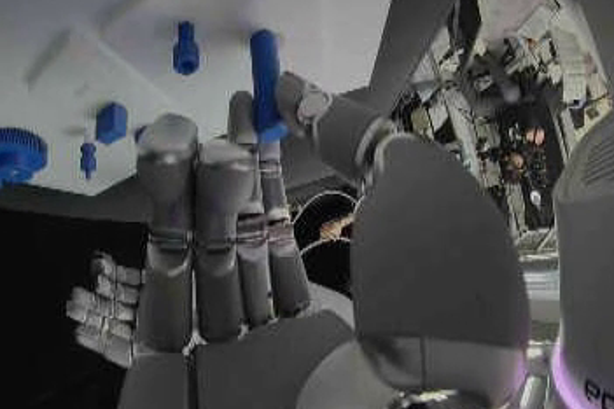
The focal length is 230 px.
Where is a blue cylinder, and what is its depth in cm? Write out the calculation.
Position in the image: (186, 51)
Opposite edges: (186, 21), (186, 74)
Span in the image = 74 - 21 = 53 px
Actual span: about 2.2 cm
Depth = focal length * actual span / span in the image = 230 * 2.2 / 53 = 9.5 cm
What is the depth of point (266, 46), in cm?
11.8
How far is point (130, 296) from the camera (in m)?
0.210
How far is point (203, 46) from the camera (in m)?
0.115
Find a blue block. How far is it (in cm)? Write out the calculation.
Position in the image: (111, 124)
Opposite edges: (109, 144), (113, 104)
Span in the image = sqrt((113 - 109)^2 + (144 - 104)^2) = 40 px
Actual span: about 2.1 cm
Depth = focal length * actual span / span in the image = 230 * 2.1 / 40 = 12.1 cm
